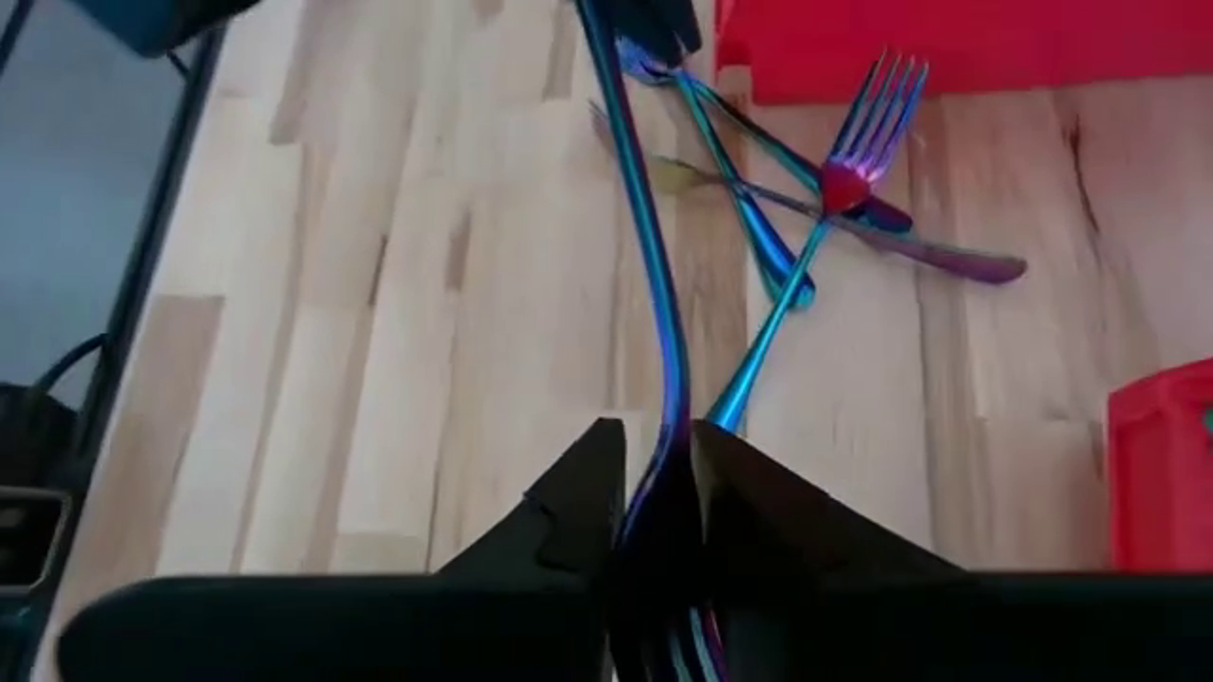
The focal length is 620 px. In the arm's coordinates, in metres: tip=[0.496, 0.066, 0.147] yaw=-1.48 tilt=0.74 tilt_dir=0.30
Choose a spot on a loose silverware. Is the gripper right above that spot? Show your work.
Loose silverware: pixel (815, 209)
Going straight down, the gripper lands at: (698, 515)
Error right in the picture ≈ 0.058 m
Error up in the picture ≈ 0.127 m
Picture right, in the arm's axes = (cos(yaw), sin(yaw)) = (cos(-1.48), sin(-1.48)) = (0.091, -0.996)
Picture up, in the arm's axes = (-sin(yaw), cos(yaw)) = (0.996, 0.091)
Move = error right × picture right + error up × picture up = 0.058 × (0.091, -0.996) + 0.127 × (0.996, 0.091) = (0.132, -0.046) m
Goal = tip + move = (0.496, 0.066) + (0.132, -0.046) = (0.628, 0.020) m
Length of the move = √(0.132² + (-0.046)²) = 0.140 m
Lined up (within 0.02 m)? 0.140 ≥ 0.02, so no
